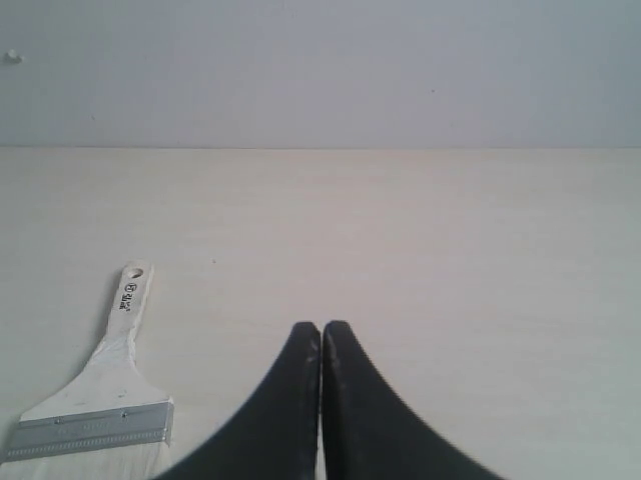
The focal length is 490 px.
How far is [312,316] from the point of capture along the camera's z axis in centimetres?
40.1

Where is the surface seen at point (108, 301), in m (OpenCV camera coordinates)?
(-0.178, 0.068, 0.420)

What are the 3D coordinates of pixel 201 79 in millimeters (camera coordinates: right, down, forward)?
(-151, -183, 638)

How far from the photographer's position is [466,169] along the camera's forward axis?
0.624 meters

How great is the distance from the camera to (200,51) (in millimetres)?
618

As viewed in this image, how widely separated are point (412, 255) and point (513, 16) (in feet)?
1.030

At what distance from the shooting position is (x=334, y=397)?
0.288ft

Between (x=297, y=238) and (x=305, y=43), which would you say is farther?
(x=305, y=43)

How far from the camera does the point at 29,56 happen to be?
2.097 feet

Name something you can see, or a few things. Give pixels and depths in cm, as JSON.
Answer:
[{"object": "paint brush", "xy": [95, 395], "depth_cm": 33.7}]

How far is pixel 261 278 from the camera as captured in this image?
44.2 centimetres

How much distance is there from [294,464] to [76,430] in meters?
0.309

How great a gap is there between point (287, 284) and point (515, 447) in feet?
0.701

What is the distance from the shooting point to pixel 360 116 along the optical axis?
0.650 meters

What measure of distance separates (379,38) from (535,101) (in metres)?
0.213

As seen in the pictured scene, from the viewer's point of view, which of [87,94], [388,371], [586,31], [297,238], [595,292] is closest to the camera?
[388,371]

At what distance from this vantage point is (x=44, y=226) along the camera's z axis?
52.1 centimetres
